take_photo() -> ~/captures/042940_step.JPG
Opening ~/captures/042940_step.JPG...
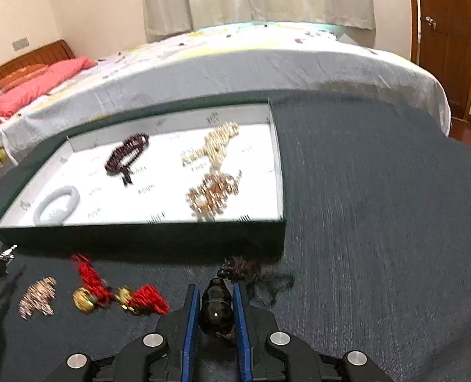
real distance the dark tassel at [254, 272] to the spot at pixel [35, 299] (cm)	18.6
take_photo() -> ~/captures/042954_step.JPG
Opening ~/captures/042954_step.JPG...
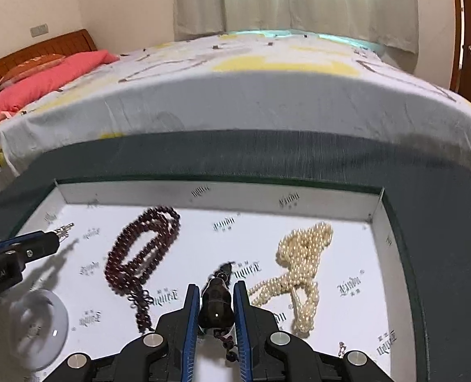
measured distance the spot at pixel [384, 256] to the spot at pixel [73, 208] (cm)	30.3
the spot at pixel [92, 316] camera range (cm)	14.0
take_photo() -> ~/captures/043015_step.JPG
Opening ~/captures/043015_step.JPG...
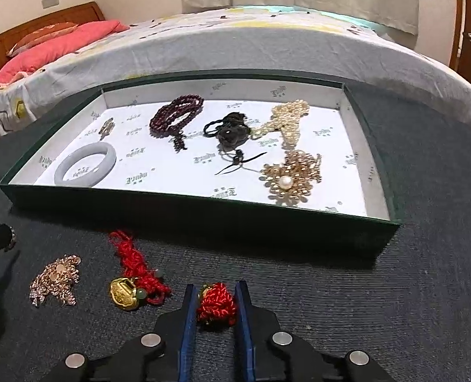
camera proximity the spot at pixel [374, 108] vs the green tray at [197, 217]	green tray at [197, 217]
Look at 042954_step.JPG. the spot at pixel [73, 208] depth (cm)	24.0
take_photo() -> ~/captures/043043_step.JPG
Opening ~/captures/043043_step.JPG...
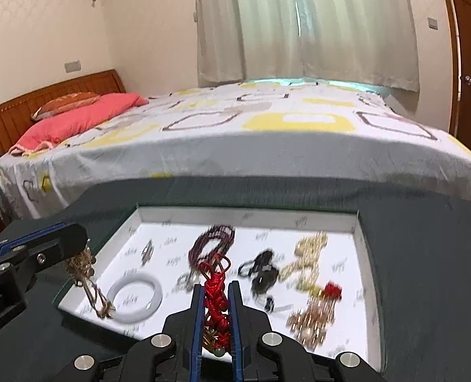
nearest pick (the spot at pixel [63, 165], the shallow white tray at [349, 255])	shallow white tray at [349, 255]
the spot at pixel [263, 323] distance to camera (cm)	8.5
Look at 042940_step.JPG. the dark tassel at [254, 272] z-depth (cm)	15.2
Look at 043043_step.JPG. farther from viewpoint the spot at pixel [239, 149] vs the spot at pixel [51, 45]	spot at pixel [51, 45]
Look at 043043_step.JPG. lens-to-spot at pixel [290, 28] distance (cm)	146.2
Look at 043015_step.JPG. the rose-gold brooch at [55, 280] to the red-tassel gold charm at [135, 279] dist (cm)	6.3
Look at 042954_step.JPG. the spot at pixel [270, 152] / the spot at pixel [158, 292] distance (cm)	22.0
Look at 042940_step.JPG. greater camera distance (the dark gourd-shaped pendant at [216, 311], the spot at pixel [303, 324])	spot at pixel [303, 324]
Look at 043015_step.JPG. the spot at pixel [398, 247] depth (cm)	13.9
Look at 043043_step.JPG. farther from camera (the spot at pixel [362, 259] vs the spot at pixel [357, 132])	spot at pixel [357, 132]
